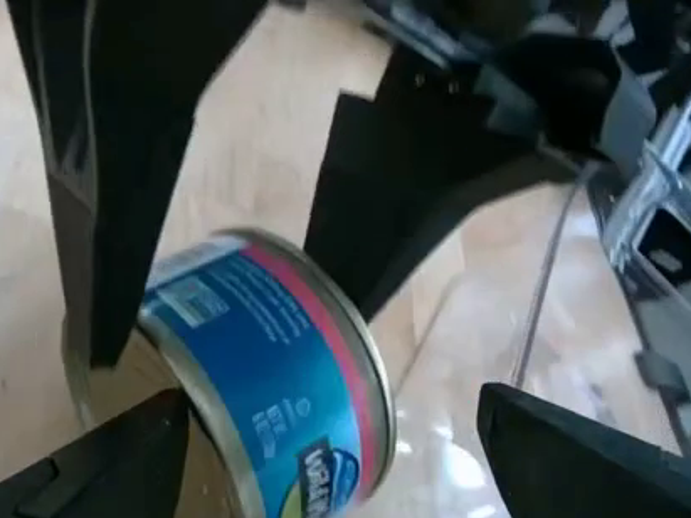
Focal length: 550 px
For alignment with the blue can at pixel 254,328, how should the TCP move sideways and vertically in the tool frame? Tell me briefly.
Shift 16 millimetres left and 14 millimetres up.
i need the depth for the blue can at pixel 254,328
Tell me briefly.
110 millimetres.
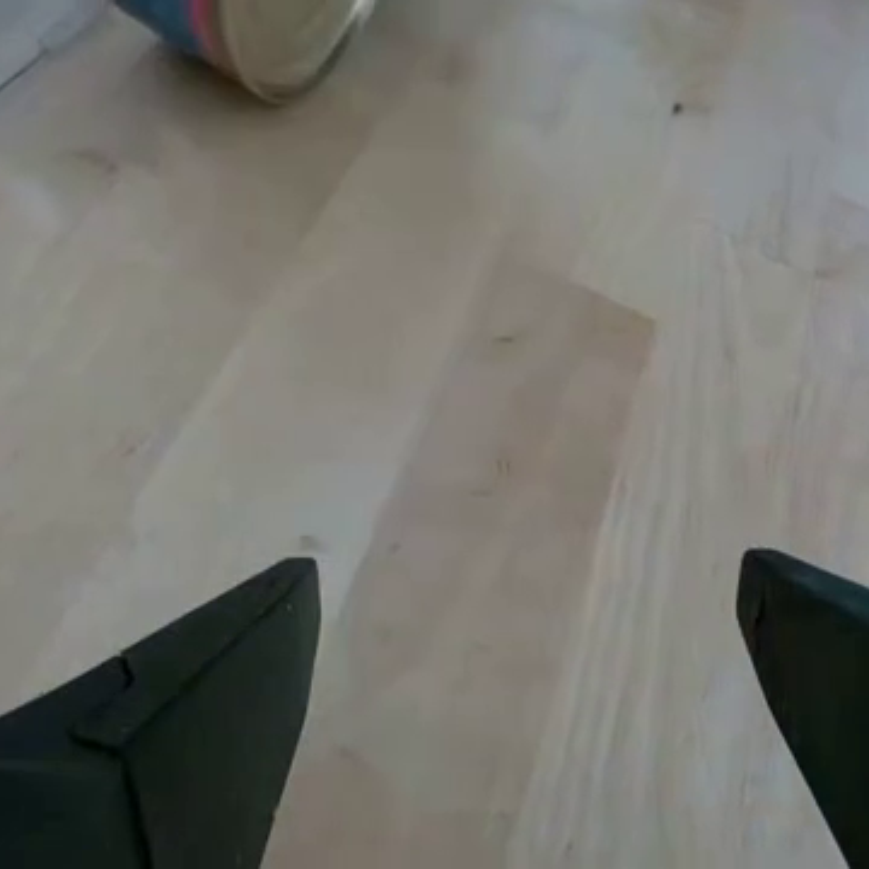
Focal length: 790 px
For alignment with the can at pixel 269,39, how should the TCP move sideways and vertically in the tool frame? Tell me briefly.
Shift 58 millimetres left and 85 millimetres up.
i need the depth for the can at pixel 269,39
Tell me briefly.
199 millimetres.
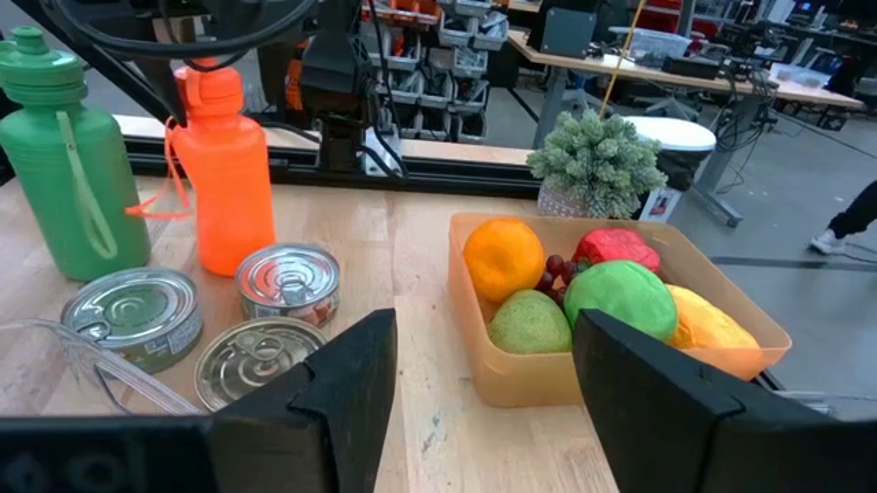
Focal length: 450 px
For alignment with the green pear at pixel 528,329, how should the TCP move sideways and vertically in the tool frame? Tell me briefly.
Shift 52 millimetres right and 110 millimetres down.
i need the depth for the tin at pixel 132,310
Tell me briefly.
325 millimetres.
